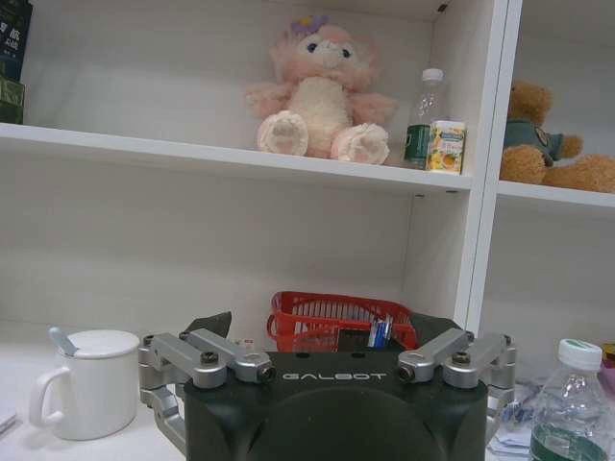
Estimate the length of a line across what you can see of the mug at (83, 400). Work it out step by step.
Actual size ≈ 12.1 cm
Opposite edges: (81, 439), (87, 330)
Apparent size = √((87 - 81)² + (439 - 330)²) = 109 px
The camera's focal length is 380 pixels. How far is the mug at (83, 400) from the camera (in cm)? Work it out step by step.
Depth = focal length × actual size / apparent size = 380 × 12.1 / 109 = 42.2 cm
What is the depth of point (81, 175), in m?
0.723
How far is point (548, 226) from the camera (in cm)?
76.4
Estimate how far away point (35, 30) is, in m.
0.705
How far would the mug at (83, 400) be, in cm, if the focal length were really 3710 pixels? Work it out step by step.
Depth = focal length × actual size / apparent size = 3710 × 12.1 / 109 = 411.8 cm
